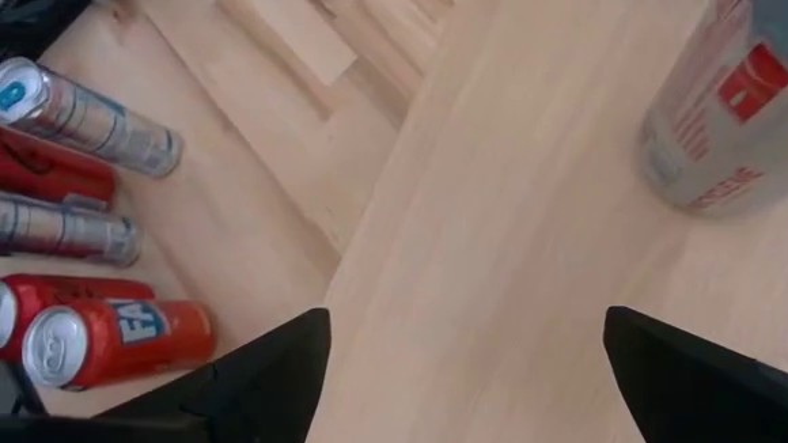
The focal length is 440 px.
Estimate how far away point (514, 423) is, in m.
0.197
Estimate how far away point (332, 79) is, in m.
0.415
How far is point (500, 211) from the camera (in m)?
0.212
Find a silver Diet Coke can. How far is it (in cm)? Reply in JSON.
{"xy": [46, 228], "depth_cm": 35.7}
